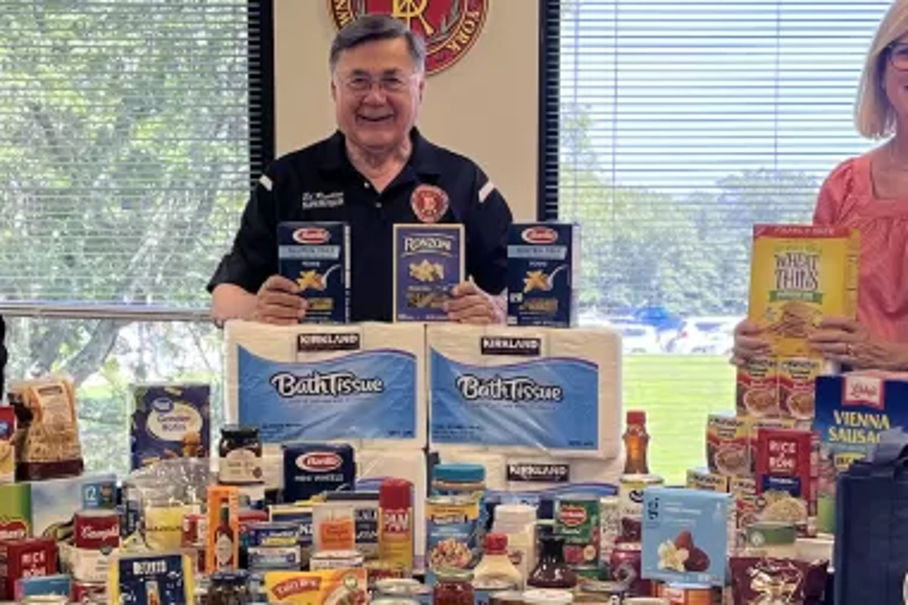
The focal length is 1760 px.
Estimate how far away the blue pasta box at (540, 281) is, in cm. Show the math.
Endpoints: (540, 221), (540, 327)
Real size ≈ 16.8 cm
Size in pixels = 327 − 221 = 106 px
Depth = focal length × real size ÷ size in pixels = 1760 × 16.8 ÷ 106 = 278.9 cm
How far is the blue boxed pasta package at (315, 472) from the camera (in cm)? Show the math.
Endpoints: (282, 472), (357, 472)
Real size ≈ 10.9 cm
Size in pixels = 357 − 282 = 75 px
Depth = focal length × real size ÷ size in pixels = 1760 × 10.9 ÷ 75 = 255.8 cm
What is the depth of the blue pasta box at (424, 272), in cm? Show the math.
Endpoints: (428, 224), (428, 322)
Real size ≈ 15.6 cm
Size in pixels = 322 − 224 = 98 px
Depth = focal length × real size ÷ size in pixels = 1760 × 15.6 ÷ 98 = 280.2 cm
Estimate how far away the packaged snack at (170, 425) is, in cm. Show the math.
Endpoints: (169, 383), (169, 459)
Real size ≈ 11.2 cm
Size in pixels = 459 − 383 = 76 px
Depth = focal length × real size ÷ size in pixels = 1760 × 11.2 ÷ 76 = 259.4 cm
